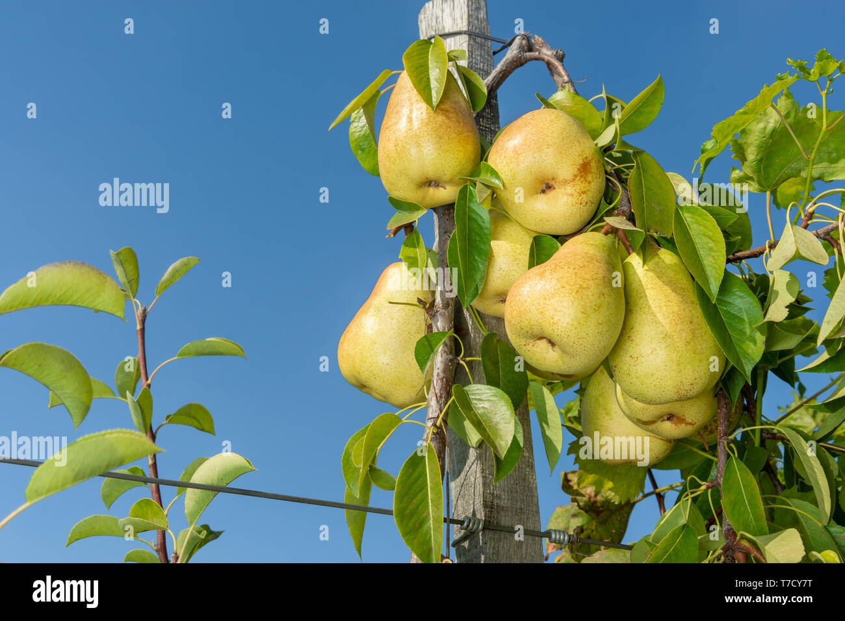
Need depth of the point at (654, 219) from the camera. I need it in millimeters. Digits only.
650
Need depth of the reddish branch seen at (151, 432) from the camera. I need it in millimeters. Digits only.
638
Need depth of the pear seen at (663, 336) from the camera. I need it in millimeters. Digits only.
620
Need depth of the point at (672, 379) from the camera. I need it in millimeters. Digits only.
618
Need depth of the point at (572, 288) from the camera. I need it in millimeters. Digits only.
603
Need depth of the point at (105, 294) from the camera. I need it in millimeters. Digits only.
500
